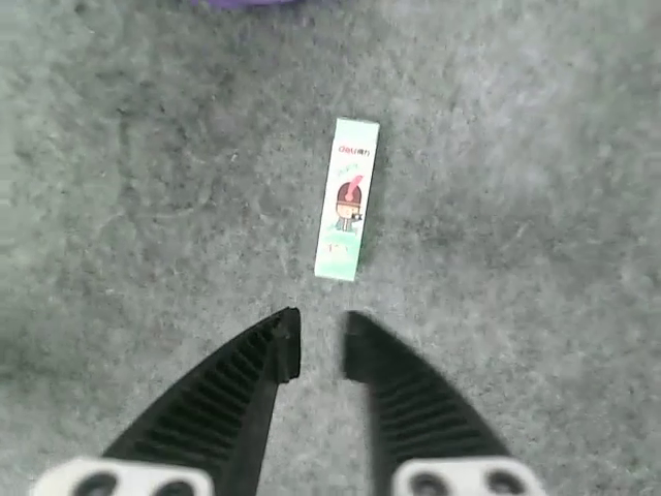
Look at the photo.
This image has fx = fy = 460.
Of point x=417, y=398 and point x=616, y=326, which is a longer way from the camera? point x=616, y=326
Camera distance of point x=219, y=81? 18.2 cm
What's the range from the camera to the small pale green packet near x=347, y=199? 18.5 cm
